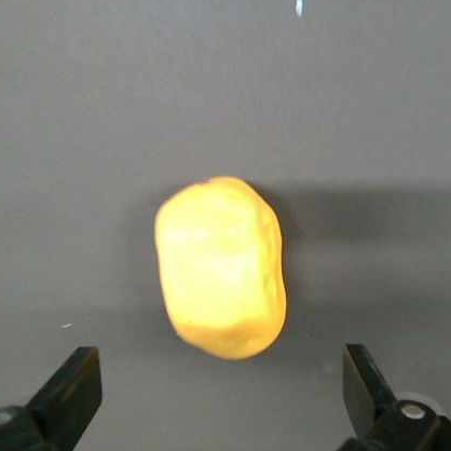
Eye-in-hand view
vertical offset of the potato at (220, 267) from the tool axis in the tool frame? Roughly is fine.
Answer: 4 cm up
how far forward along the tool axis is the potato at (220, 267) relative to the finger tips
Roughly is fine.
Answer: 2 cm
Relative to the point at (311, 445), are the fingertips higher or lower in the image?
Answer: higher
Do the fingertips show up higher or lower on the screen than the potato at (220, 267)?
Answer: lower
